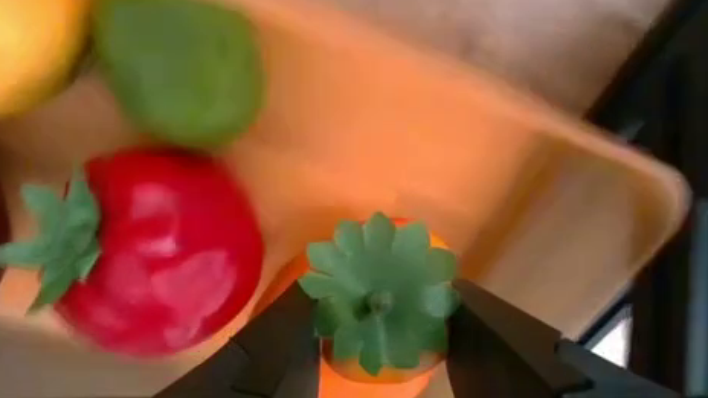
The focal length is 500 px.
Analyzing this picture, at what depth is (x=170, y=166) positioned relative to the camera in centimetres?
13.8

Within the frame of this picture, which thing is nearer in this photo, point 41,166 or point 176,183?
point 176,183

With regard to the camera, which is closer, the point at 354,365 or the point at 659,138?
the point at 354,365

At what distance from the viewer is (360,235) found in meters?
0.10

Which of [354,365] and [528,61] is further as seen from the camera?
[528,61]

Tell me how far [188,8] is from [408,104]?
3.56 inches

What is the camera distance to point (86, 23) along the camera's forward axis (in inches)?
4.92

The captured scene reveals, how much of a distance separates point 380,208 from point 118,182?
10.8 centimetres

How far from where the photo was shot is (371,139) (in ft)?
0.63

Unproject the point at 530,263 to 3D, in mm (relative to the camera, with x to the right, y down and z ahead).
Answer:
(67, 24, 188)

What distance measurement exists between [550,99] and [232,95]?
0.410ft

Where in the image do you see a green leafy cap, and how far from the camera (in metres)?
(373,325), 0.090 metres

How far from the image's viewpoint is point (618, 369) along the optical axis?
6.6cm

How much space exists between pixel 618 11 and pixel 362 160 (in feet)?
0.35

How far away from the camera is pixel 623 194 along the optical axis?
15.1 cm

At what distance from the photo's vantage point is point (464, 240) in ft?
0.74

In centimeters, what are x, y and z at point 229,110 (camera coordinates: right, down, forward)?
(-3.4, -2.4, 13.5)

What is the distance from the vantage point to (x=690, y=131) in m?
0.16
